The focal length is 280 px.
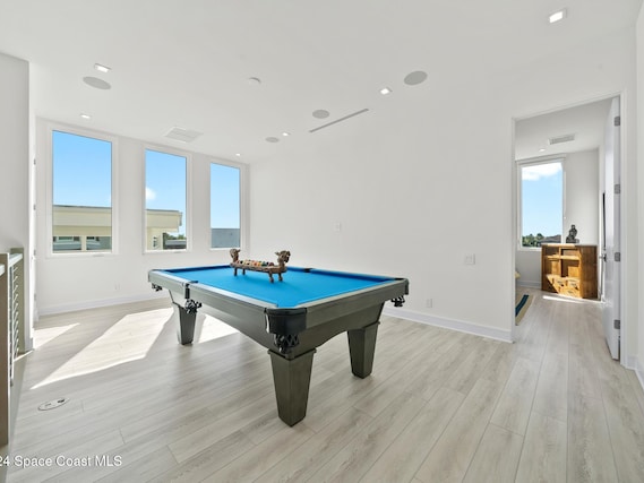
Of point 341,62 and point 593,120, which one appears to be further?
point 593,120

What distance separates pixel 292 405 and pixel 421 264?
8.41 ft

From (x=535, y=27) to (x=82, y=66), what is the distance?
13.9 ft

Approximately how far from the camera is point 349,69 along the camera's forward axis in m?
2.90

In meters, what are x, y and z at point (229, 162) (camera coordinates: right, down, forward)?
(-2.03, -1.75, 6.29)

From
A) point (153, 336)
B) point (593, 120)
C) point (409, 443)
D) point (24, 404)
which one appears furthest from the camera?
point (593, 120)

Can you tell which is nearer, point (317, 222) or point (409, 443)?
point (409, 443)

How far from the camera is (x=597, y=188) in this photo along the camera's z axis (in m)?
5.19

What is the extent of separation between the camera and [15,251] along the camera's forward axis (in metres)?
2.76

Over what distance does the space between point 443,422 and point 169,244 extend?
5.44m

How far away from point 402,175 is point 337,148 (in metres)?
1.36

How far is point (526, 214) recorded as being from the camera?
6.16 metres

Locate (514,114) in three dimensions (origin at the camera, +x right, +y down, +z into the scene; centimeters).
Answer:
(204, -134, 291)

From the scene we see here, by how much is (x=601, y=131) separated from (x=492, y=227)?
328cm

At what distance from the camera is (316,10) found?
217 centimetres

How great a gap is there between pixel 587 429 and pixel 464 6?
294 cm

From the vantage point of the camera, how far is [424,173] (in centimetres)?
359

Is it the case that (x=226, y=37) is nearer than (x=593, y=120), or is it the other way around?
(x=226, y=37)

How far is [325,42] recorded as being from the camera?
2508 millimetres

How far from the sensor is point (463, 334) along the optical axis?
10.4 ft

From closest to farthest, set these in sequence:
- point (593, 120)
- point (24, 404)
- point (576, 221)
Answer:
point (24, 404) < point (593, 120) < point (576, 221)

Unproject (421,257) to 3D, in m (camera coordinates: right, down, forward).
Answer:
(1.31, 0.21, 3.64)

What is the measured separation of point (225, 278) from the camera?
2.63 m
